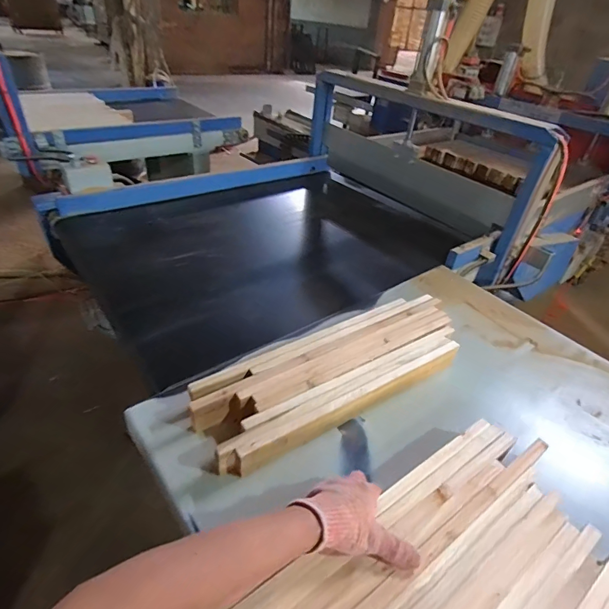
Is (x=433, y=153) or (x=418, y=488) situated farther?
(x=433, y=153)

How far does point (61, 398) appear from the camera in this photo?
167.0cm

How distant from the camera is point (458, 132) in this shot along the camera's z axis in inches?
86.92

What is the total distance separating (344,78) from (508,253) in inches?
35.28

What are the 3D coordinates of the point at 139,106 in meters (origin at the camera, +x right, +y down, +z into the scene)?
(-0.952, -1.142, 2.296)

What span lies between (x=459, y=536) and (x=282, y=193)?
1.35m

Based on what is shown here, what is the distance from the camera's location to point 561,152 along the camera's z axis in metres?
1.05

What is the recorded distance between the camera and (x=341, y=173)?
178.6cm

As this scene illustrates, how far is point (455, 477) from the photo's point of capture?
0.57 m

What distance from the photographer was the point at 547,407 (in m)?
0.77

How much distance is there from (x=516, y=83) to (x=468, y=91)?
0.734 feet

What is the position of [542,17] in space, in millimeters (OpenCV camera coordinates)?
(1224, -1473, 2042)

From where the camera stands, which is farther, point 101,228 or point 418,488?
point 101,228

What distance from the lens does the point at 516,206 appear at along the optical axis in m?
1.14

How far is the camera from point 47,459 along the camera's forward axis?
151.6 cm

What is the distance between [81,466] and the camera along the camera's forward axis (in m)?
1.51

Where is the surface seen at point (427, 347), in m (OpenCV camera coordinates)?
(0.244, 0.085, 0.788)

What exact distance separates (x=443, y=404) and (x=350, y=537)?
40.5 centimetres

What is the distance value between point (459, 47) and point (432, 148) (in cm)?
72.0

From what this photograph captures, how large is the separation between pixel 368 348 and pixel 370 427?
0.487 ft

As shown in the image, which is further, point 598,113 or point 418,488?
point 598,113

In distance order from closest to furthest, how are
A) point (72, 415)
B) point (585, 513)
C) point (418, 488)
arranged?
point (418, 488)
point (585, 513)
point (72, 415)

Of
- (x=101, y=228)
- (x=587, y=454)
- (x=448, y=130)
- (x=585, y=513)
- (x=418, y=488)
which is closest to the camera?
(x=418, y=488)
